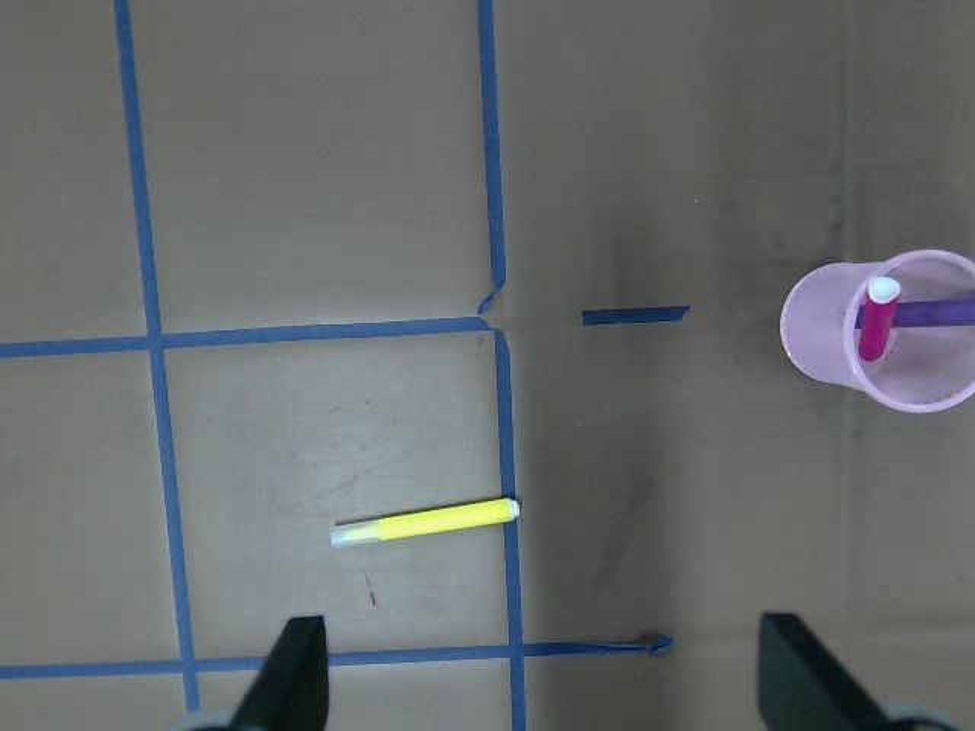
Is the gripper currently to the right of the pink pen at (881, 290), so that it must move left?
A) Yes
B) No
B) No
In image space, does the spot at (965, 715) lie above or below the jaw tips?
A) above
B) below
B) below
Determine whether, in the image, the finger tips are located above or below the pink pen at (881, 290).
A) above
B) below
B) below
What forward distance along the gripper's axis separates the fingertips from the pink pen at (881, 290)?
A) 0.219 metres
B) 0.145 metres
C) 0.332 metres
A) 0.219 metres
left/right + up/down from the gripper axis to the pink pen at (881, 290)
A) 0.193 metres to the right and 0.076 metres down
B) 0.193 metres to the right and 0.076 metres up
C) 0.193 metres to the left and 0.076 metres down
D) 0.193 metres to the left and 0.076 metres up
B) 0.193 metres to the right and 0.076 metres up
